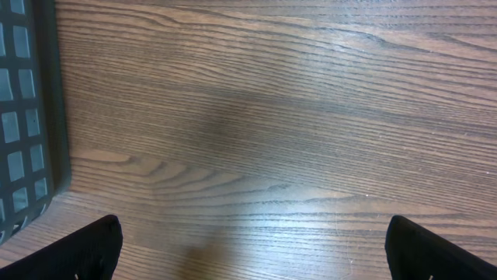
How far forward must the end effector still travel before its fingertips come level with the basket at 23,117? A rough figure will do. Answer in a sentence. Along the gripper's pointing direction, the basket at 23,117 lies ahead of the fingertips by 15 cm.
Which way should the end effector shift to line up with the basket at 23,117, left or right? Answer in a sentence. In the photo, the basket at 23,117 is found to the left of the gripper.
